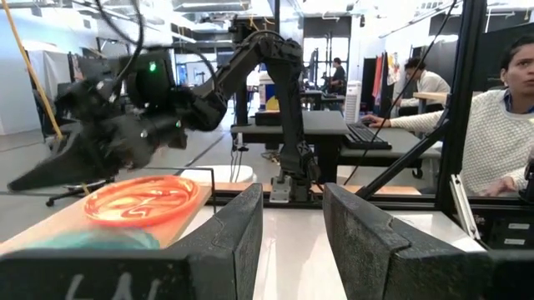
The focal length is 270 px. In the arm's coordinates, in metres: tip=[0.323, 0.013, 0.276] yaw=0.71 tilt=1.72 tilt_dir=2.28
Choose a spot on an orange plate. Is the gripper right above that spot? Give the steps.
Orange plate: pixel (139, 202)
Going straight down, the gripper lands: below the picture
Error right in the picture: about -0.204 m
Error up in the picture: about 0.266 m
Picture right, in the arm's axes = (cos(yaw), sin(yaw)) = (cos(0.71), sin(0.71)) = (0.758, 0.652)
Picture up, in the arm's axes = (-sin(yaw), cos(yaw)) = (-0.652, 0.758)
Move = error right * picture right + error up * picture up = -0.204 * (0.758, 0.652) + 0.266 * (-0.652, 0.758) = (-0.328, 0.069) m
Target = tip + move = (0.323, 0.013) + (-0.328, 0.069) = (-0.005, 0.082) m
Length of the move = sqrt((-0.328)^2 + 0.069^2) = 0.335 m
Lined up (within 0.02 m)? 0.335 >= 0.02, so no
